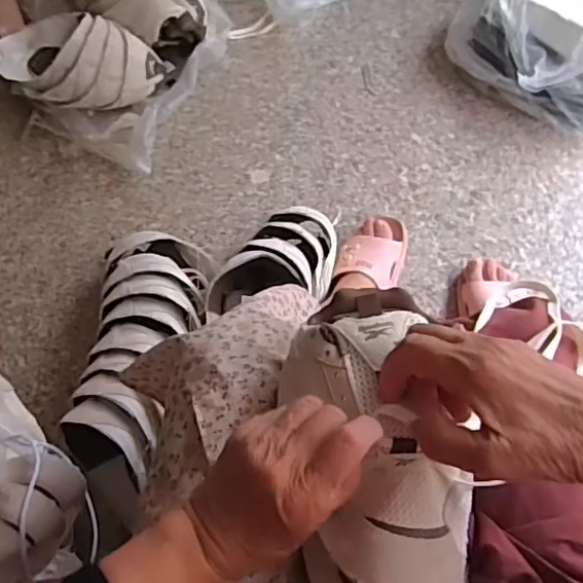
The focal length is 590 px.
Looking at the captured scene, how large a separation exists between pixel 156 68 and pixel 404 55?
460mm

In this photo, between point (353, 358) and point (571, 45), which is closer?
point (353, 358)

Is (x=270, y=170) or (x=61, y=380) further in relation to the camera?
(x=270, y=170)

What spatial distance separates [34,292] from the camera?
3.047ft

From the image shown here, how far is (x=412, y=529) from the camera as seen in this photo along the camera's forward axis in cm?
33.0

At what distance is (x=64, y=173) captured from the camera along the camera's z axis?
41.07 inches

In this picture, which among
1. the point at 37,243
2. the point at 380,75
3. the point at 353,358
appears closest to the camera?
the point at 353,358

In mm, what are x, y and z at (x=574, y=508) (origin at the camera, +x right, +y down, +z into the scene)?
(177, 138, 372)

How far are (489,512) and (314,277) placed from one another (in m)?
0.48

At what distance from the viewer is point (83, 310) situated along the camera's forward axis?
3.015 ft

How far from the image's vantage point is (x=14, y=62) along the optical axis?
1.09 metres

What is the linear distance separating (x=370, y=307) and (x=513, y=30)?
31.31 inches

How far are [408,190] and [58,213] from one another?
591mm

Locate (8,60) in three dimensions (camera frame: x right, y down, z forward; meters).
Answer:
(-0.512, -0.412, 1.089)

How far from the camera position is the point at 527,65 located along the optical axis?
1.00 metres

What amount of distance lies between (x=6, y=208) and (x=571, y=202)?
3.071ft

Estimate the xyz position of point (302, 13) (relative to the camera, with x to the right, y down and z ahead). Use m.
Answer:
(0.018, -0.525, 1.201)

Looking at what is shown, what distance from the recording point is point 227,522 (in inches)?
12.94

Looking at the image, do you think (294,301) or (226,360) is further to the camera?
(294,301)

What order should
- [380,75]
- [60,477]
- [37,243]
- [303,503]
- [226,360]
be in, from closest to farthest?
1. [303,503]
2. [226,360]
3. [60,477]
4. [37,243]
5. [380,75]

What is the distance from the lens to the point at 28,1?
3.925 ft

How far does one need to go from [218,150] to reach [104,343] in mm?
452

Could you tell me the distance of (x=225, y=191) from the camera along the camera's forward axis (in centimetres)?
102.1
